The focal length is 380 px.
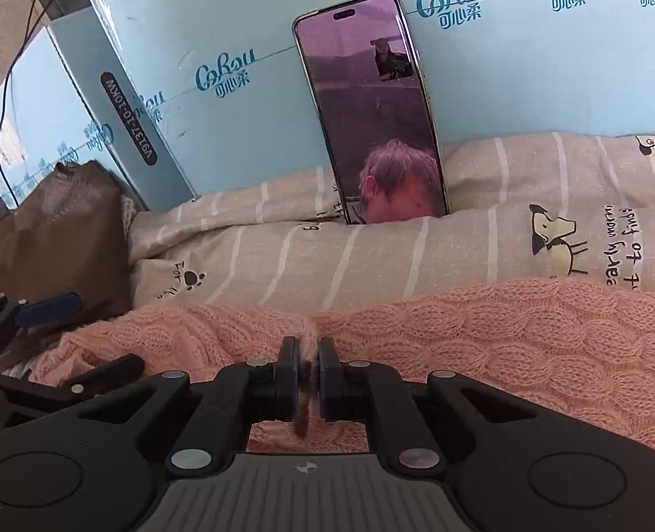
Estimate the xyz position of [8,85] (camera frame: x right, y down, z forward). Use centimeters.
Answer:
(-39.4, -22.4, 31.9)

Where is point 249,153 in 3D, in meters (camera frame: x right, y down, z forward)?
(-0.063, -0.091, 0.300)

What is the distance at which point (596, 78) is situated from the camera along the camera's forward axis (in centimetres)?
21.4

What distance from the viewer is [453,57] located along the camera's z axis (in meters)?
0.228

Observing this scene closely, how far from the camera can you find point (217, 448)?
2.33 inches

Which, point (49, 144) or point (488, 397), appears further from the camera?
point (49, 144)

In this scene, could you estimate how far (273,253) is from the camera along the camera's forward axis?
0.272 m

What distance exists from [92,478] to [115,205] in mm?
354

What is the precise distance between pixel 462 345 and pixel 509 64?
0.200 metres

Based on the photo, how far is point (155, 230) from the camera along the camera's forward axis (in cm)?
32.2

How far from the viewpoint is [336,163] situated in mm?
262

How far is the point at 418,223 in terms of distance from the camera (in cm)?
24.2

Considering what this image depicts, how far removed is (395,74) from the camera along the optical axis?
0.727ft

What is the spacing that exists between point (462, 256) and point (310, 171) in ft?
0.479

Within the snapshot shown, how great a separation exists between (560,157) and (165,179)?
0.384 meters

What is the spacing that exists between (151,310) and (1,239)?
1.027ft

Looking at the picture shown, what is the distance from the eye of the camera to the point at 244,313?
209 millimetres

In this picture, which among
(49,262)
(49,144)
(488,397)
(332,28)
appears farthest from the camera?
(49,144)

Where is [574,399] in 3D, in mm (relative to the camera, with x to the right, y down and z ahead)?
(92, 50, 116)

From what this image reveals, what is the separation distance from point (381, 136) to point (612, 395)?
0.661 feet

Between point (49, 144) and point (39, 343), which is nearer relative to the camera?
point (39, 343)

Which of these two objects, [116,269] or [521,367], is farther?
[116,269]

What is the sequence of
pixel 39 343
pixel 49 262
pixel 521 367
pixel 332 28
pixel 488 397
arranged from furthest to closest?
pixel 49 262 > pixel 39 343 > pixel 332 28 > pixel 521 367 > pixel 488 397
